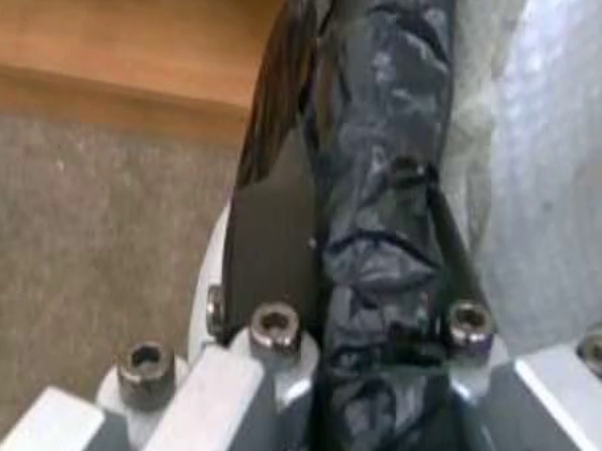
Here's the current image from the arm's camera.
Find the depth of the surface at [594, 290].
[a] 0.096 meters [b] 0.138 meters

[b] 0.138 meters

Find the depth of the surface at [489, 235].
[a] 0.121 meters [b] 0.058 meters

[a] 0.121 meters

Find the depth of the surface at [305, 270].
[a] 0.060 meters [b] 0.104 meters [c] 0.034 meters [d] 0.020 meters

[b] 0.104 meters

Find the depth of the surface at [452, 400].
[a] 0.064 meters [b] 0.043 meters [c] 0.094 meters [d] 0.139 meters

[c] 0.094 meters

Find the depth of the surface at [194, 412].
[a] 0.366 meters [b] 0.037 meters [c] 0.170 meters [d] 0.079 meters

[d] 0.079 meters

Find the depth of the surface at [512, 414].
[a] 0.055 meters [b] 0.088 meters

[b] 0.088 meters

